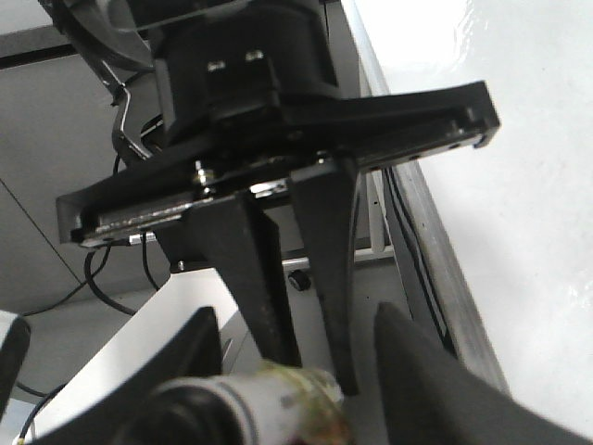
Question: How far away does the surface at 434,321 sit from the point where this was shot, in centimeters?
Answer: 30.1 cm

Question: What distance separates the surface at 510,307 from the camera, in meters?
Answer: 0.251 m

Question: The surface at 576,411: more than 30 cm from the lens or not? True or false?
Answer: False

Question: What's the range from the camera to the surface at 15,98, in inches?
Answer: 43.3 in

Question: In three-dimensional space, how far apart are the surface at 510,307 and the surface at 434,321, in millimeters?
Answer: 60 mm

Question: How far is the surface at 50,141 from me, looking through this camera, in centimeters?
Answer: 118.6 cm

